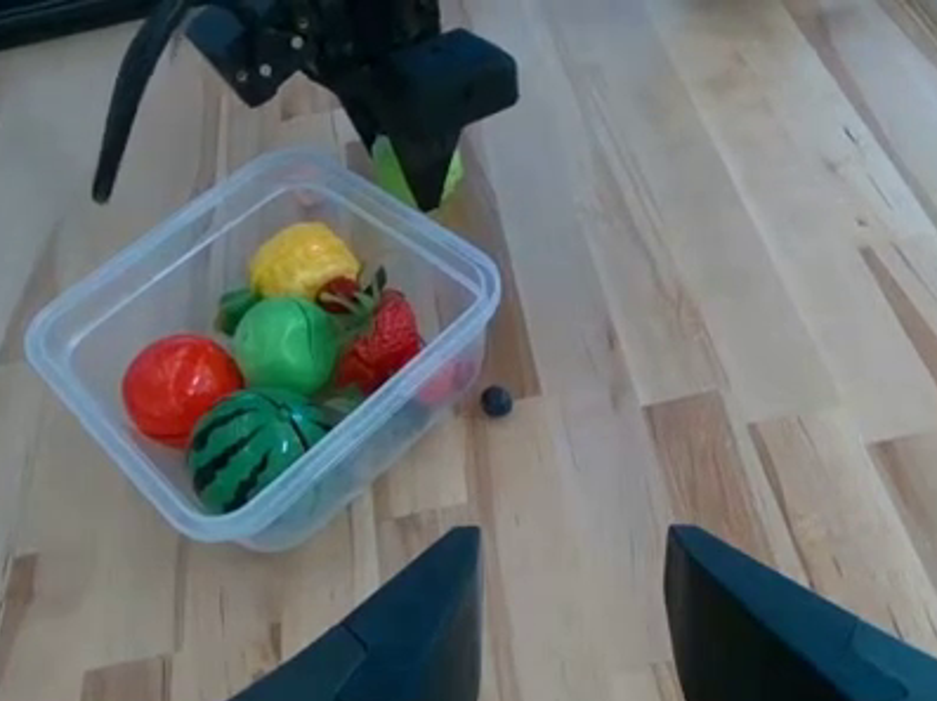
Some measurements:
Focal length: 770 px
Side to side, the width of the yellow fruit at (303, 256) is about 5.4 centimeters.
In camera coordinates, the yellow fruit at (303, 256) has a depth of 39.1 centimeters.
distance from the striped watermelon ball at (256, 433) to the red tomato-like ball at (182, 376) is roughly 5.6 centimeters
